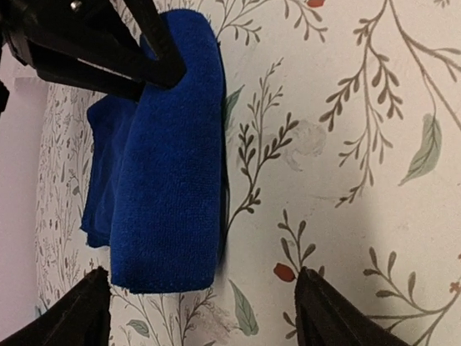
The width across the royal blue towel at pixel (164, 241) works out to 50 mm.
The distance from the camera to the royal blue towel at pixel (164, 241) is 122 mm.
